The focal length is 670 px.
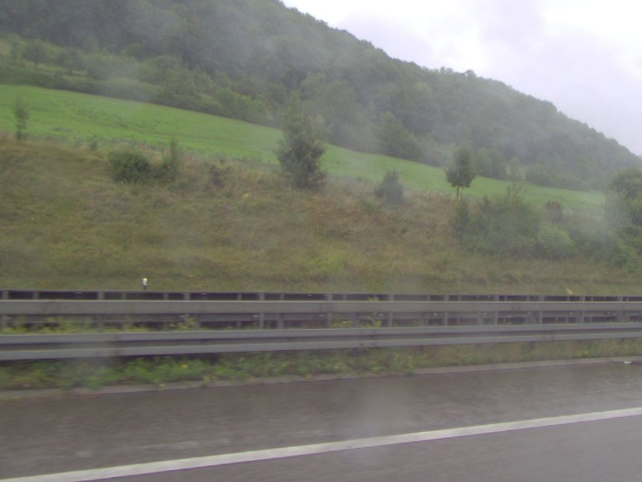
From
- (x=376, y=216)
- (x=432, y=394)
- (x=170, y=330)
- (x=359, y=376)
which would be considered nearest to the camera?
(x=170, y=330)

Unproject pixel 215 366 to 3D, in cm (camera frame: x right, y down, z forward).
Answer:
(-151, 177, 987)

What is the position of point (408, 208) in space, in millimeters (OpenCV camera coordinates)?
(6358, -2226, 48245)

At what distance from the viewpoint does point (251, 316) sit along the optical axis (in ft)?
39.0

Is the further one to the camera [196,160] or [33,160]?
[196,160]

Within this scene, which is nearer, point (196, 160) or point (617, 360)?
point (617, 360)

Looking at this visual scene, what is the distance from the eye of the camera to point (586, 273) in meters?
45.2

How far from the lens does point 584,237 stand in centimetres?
5061

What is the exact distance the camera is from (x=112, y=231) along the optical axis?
114 ft

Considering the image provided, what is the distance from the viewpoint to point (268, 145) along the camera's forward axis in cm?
4674

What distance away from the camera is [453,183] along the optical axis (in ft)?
172

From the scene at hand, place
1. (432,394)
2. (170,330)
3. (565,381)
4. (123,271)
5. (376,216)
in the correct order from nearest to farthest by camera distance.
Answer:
1. (170,330)
2. (432,394)
3. (565,381)
4. (123,271)
5. (376,216)

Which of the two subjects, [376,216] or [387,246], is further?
[376,216]

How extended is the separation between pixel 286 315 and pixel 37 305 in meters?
4.57

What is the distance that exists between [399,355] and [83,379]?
498 cm

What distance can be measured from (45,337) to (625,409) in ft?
24.2

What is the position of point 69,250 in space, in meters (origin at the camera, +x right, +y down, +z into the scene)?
(-11.37, 0.46, 31.73)

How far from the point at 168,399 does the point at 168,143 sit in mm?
34035

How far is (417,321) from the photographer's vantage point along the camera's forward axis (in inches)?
460

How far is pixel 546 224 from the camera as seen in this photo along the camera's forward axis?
46.4m

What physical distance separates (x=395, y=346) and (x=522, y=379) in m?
2.89

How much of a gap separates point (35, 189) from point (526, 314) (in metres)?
30.6

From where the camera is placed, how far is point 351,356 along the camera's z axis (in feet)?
35.8
